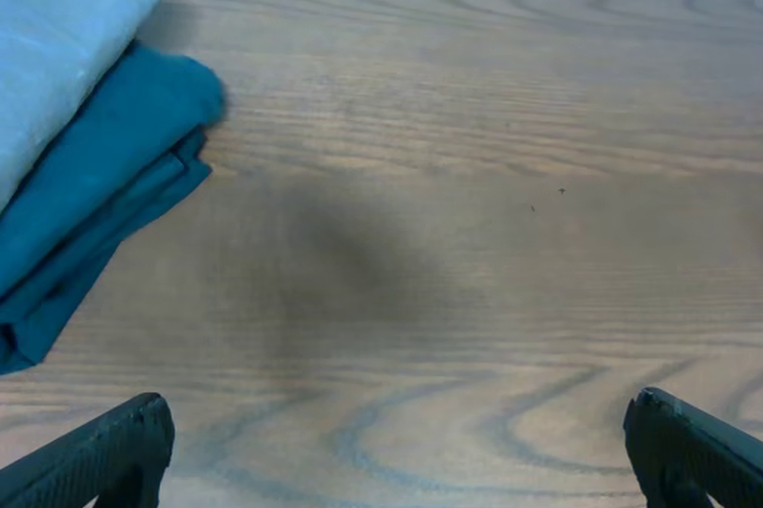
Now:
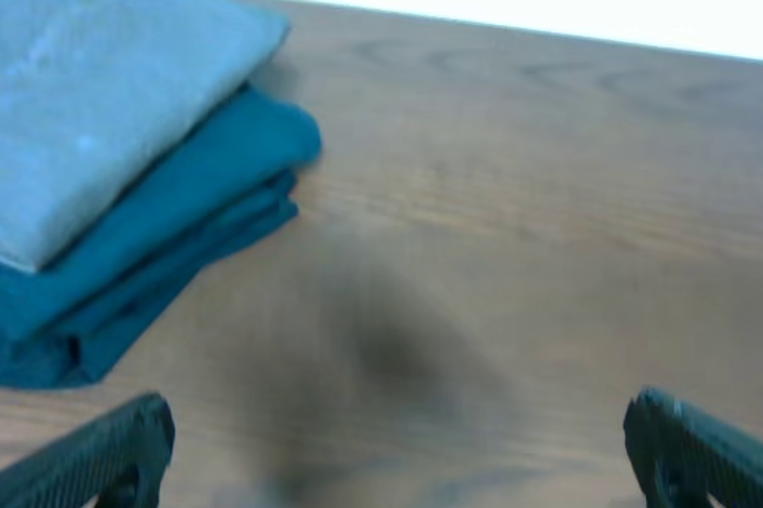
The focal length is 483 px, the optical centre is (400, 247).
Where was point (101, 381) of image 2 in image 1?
[43, 361]
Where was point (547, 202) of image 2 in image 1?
[453, 134]
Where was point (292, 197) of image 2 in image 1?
[203, 157]
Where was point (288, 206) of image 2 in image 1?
[199, 167]
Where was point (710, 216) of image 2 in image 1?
[604, 133]
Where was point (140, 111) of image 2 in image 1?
[19, 97]
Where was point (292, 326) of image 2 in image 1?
[219, 286]
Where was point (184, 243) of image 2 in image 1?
[98, 221]
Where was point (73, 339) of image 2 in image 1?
[5, 327]
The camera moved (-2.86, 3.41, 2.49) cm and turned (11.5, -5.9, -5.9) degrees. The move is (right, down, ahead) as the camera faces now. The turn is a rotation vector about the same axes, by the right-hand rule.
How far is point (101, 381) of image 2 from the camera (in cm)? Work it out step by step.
Same point in image 1: (43, 361)
Lens distortion: small
Corrected for the turn = (43, 361) rotated by (-11.5, 5.9, 5.9) degrees = (82, 422)
Disparity in y = 422 − 381 = 41 px
Pixels from centre = 422 − 247 = 175 px
Depth = (focal length × move down − pixels from centre × move ahead) / disparity = (483 × 3.41 − 175 × 2.49) / 41 = (1647.03 − 435.75) / 41 = 1211.28 / 41 = 29.5 cm
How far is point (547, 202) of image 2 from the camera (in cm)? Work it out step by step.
Same point in image 1: (453, 134)
Lens distortion: small
Corrected for the turn = (453, 134) rotated by (-11.5, 5.9, 5.9) degrees = (509, 240)
Disparity in x = 509 − 547 = -38 px
Pixels from centre = 509 − 400 = 109 px
Depth = (focal length × move right − pixels from centre × move ahead) / disparity = (483 × (-2.86) − 109 × 2.49) / (-38) = (-1381.38 − 271.41) / (-38) = -1652.79 / (-38) = 43.5 cm
